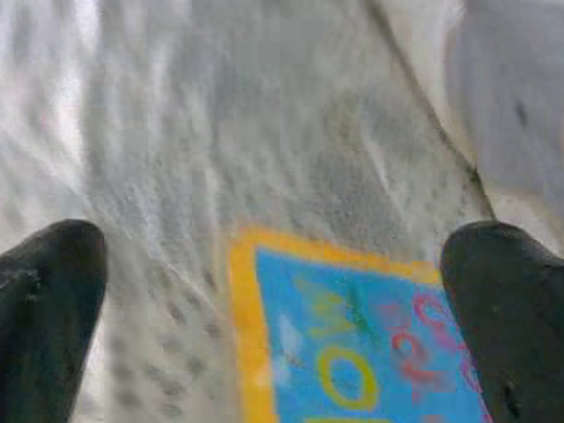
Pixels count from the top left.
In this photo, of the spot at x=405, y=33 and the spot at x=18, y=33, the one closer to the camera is the spot at x=18, y=33.
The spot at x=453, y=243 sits 10 cm from the camera.
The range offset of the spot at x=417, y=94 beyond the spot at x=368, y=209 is 16 cm.
